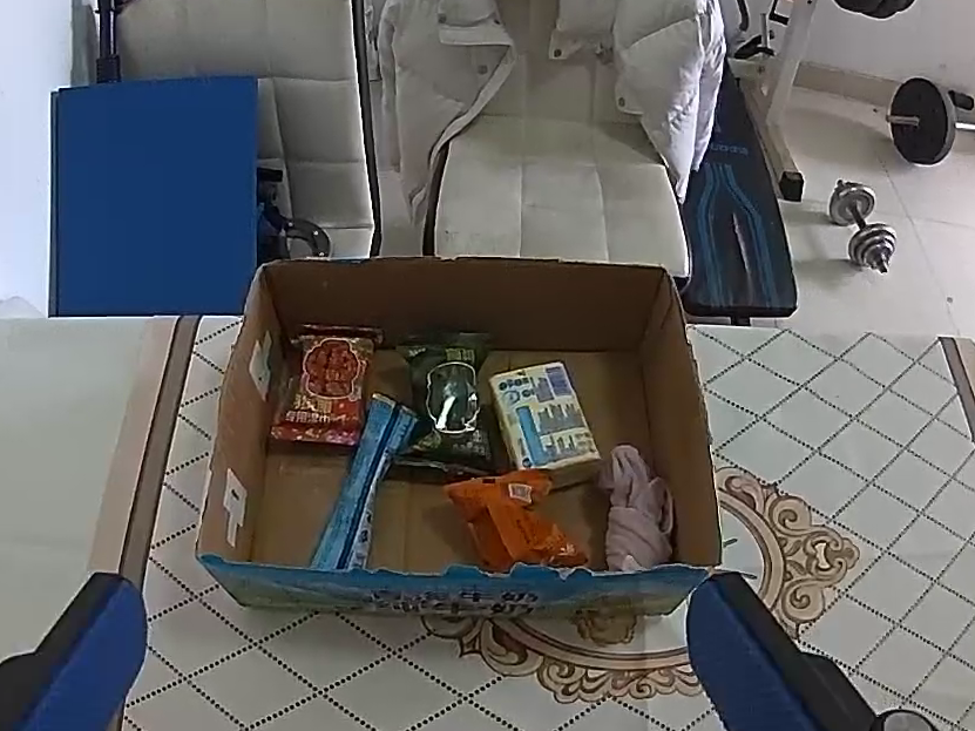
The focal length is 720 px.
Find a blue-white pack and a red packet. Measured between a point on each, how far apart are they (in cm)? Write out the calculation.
Blue-white pack: pixel (543, 413), depth ≈ 53.4 cm
Red packet: pixel (326, 390), depth ≈ 57.5 cm
Difference in the image plane ≈ 16.7 cm
Depth difference = 57.5 - 53.4 = 4.1 cm
Distance = √(difference in the image plane² + depth difference²) = √(16.7² + 4.1²) = 17.2 cm
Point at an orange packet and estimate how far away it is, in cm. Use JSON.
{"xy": [514, 522], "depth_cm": 48.2}
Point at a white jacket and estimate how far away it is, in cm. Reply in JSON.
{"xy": [659, 17], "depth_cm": 103.2}
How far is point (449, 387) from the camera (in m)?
0.559
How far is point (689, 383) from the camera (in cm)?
49.1
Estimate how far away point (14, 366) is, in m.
0.648
